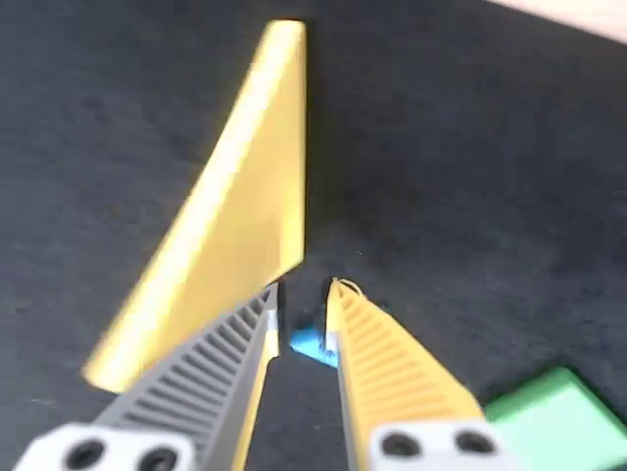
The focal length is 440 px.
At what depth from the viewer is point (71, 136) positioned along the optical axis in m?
0.14

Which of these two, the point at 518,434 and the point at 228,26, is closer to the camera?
the point at 228,26

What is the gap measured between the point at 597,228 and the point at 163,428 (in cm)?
11.6

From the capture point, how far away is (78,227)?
159 mm

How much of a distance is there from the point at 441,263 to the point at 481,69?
0.178 feet

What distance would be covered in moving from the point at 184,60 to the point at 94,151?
0.04 m

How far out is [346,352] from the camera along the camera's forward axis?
10.0cm

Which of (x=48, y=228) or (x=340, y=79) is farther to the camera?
(x=48, y=228)

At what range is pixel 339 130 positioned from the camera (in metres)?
0.12

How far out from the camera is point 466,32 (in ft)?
0.36

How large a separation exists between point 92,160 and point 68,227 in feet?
0.10

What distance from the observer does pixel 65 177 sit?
5.97 inches

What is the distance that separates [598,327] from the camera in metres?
0.13

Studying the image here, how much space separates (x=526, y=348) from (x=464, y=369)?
0.065 feet

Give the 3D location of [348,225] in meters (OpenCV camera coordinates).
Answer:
(0.014, -0.001, 0.134)

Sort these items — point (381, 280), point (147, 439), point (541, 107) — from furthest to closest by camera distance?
1. point (381, 280)
2. point (541, 107)
3. point (147, 439)

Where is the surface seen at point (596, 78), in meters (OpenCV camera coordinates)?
(0.070, -0.036, 0.106)

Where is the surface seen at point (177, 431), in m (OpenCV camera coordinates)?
(-0.022, 0.035, 0.078)

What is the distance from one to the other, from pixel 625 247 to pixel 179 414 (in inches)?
4.68

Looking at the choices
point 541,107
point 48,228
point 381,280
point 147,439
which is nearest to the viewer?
point 147,439

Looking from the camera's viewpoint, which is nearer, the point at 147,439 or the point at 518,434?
the point at 147,439

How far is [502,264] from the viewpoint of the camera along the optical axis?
0.13m

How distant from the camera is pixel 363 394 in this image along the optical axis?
0.09m
